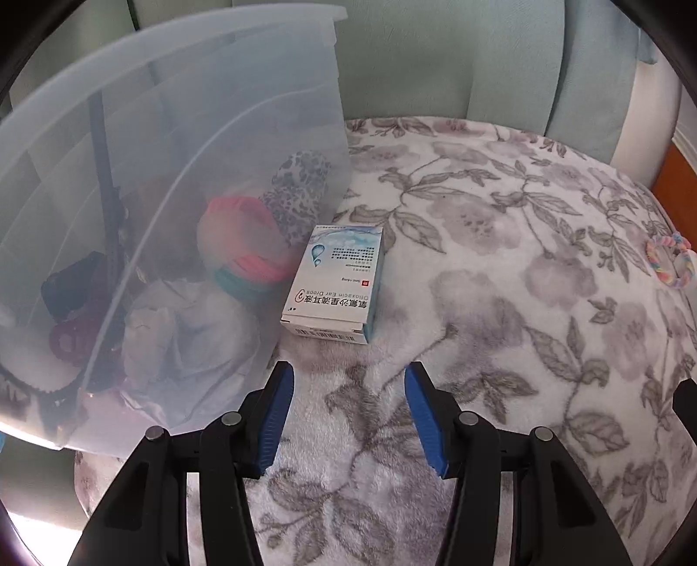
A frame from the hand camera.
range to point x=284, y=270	15 cm.
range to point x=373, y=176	24 cm.
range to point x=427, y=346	14 cm.
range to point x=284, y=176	13 cm.
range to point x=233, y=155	9 cm.
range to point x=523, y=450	6 cm.
